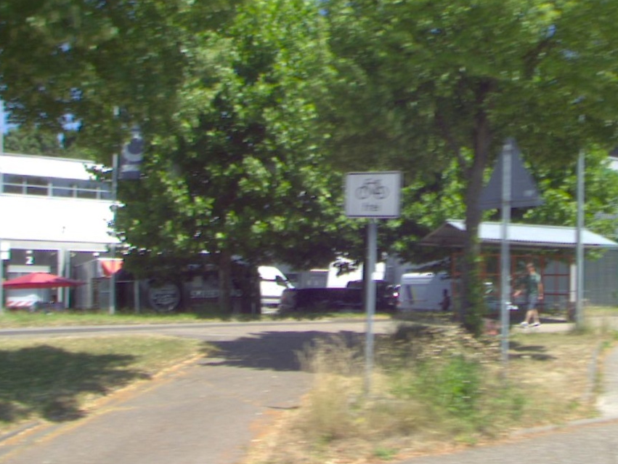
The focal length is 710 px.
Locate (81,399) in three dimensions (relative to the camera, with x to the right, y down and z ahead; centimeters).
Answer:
(-263, 187, 824)

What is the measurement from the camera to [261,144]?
19.5 m

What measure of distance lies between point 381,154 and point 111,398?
5.02 metres

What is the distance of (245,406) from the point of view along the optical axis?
7.98 metres

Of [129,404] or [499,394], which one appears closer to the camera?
[499,394]

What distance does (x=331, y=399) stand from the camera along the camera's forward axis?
6199 mm

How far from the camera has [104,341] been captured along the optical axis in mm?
13674

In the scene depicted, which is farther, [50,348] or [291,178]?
[291,178]

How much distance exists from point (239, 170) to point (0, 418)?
1180 centimetres

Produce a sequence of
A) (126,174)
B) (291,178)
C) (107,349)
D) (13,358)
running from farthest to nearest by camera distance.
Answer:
(126,174) → (291,178) → (107,349) → (13,358)

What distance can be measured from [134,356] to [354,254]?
35.8 feet

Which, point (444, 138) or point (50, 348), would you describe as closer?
point (444, 138)

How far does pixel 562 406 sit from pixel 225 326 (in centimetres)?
1126

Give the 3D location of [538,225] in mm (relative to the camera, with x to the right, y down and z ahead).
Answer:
(7265, -173, 22360)

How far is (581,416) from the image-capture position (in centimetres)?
687

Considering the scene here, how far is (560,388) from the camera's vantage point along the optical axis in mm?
8453

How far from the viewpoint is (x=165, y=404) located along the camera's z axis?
8.24m

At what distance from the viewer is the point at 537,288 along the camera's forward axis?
18.7 meters

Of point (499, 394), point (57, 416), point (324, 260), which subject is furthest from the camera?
point (324, 260)

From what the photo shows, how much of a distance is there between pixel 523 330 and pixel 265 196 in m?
7.44

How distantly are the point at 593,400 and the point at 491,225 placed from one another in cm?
1269

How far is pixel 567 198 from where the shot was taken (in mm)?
21976

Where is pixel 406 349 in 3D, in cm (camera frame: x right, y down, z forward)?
(177, 205, 1277)
